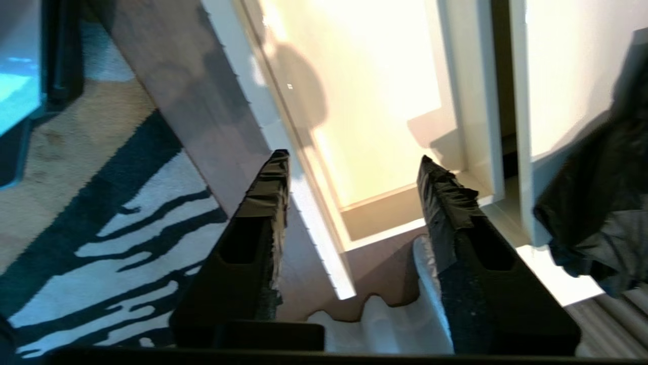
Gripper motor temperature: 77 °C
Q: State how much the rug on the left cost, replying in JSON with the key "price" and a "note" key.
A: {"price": null, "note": "The rug's price can't be told from the photo."}
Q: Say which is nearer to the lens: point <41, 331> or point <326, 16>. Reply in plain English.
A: Of point <41, 331> and point <326, 16>, the shallower in depth is point <326, 16>.
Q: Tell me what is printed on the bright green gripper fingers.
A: The gripper fingers are black, not bright green, and no printing can be seen on them.
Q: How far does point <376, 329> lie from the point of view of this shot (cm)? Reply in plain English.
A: Looking through the camera, point <376, 329> is about 89.0 cm away.
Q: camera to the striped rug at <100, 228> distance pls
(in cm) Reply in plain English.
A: The striped rug at <100, 228> lies at roughly 69.3 cm from the camera.
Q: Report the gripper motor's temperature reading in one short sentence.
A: The gripper motor temperature reads 77 °C.
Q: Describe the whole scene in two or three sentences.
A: Two black gripper fingers reach over an open, pale drawer that looks empty. A rug with dark and light markings lies to the left, and a crumpled black item is at the right edge. Something white and wavy is visible below the drawer, between the fingers.
